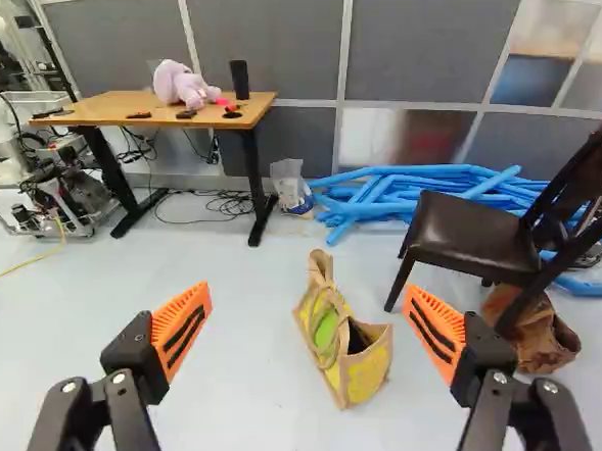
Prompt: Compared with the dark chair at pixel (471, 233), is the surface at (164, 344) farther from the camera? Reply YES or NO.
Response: NO.

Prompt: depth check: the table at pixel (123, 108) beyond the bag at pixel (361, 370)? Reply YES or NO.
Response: YES.

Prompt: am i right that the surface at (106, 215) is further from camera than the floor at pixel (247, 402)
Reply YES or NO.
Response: YES.

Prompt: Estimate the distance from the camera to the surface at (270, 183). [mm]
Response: 1827mm.

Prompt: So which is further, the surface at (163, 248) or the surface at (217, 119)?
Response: The surface at (163, 248).

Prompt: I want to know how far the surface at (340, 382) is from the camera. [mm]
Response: 685mm.

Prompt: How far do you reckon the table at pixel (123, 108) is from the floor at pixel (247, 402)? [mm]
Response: 1361mm.

